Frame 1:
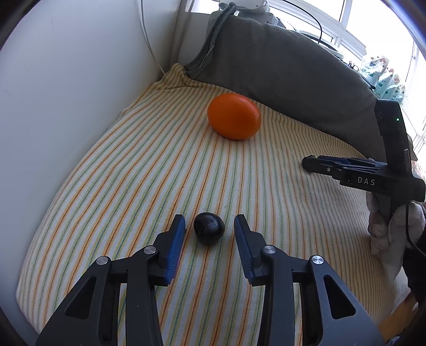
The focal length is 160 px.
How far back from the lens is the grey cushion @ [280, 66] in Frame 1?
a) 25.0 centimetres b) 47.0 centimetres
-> a) 25.0 centimetres
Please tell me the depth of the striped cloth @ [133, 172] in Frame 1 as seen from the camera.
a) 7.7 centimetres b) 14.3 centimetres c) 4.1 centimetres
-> b) 14.3 centimetres
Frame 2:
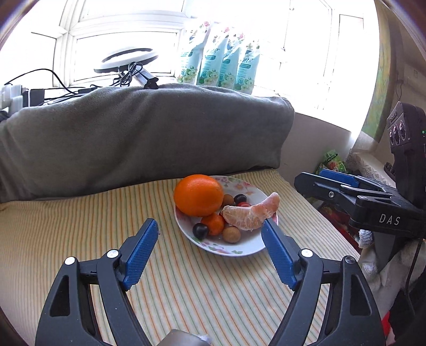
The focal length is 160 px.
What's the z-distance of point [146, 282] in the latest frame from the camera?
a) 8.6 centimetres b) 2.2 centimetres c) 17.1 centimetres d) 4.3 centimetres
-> c) 17.1 centimetres
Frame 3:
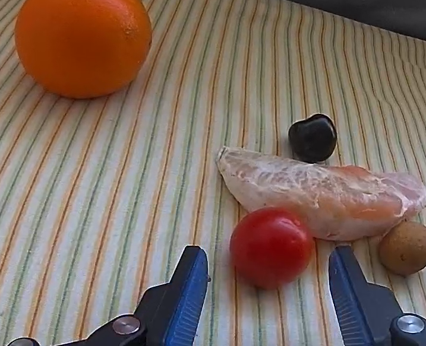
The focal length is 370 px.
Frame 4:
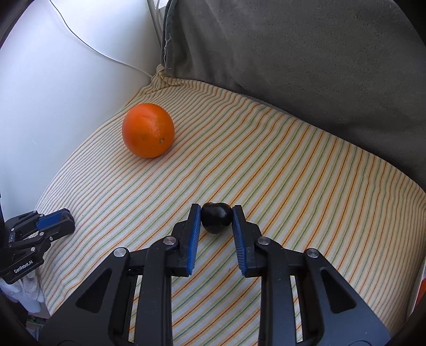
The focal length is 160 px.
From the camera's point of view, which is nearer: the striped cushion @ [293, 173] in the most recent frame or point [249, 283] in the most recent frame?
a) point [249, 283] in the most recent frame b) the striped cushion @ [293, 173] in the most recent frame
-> a) point [249, 283] in the most recent frame
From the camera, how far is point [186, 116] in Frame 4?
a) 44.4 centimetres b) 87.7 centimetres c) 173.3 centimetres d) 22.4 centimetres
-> d) 22.4 centimetres
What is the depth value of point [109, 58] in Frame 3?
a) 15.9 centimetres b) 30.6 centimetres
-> a) 15.9 centimetres
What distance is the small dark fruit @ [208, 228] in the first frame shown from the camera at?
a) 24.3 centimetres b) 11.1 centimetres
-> b) 11.1 centimetres
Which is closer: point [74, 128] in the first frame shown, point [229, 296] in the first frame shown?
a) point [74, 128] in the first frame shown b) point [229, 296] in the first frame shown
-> b) point [229, 296] in the first frame shown
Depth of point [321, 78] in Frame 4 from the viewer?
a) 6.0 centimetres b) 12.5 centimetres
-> b) 12.5 centimetres
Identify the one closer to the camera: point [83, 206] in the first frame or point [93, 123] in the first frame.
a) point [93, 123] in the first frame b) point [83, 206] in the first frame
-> b) point [83, 206] in the first frame
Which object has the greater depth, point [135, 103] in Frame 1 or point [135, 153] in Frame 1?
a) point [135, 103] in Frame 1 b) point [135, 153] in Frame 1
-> a) point [135, 103] in Frame 1
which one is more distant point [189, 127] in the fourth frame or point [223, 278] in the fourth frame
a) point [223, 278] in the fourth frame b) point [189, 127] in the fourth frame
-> b) point [189, 127] in the fourth frame
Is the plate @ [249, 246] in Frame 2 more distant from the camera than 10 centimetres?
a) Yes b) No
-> a) Yes
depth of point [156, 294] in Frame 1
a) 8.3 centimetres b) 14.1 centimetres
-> a) 8.3 centimetres
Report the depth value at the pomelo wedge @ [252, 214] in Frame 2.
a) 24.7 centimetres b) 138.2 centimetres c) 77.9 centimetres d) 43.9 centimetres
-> a) 24.7 centimetres
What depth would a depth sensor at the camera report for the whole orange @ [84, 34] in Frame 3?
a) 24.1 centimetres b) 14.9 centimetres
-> b) 14.9 centimetres
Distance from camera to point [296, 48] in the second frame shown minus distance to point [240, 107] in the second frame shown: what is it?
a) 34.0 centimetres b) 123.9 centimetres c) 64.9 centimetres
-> c) 64.9 centimetres
